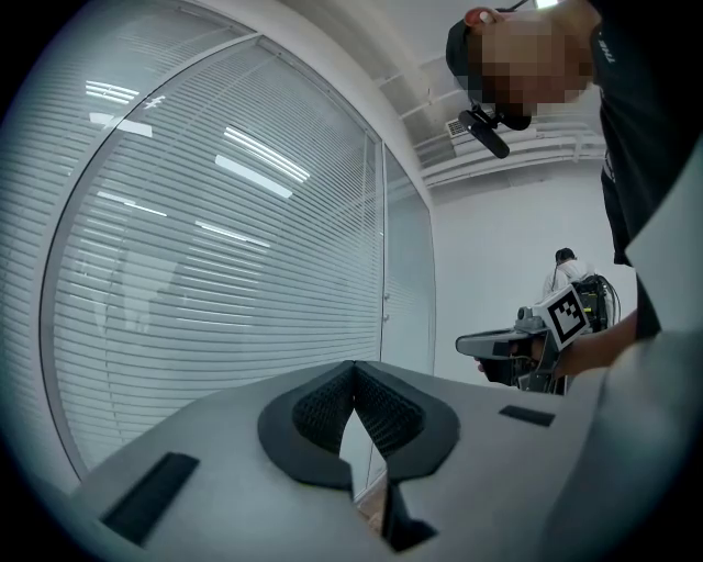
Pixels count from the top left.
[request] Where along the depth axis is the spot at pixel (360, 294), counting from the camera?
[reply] 69.7 cm
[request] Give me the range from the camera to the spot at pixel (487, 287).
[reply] 146.2 cm
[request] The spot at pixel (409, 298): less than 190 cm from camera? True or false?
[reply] true
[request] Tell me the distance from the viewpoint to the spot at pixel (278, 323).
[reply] 42.5 cm
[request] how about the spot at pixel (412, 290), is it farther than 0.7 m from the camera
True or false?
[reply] true
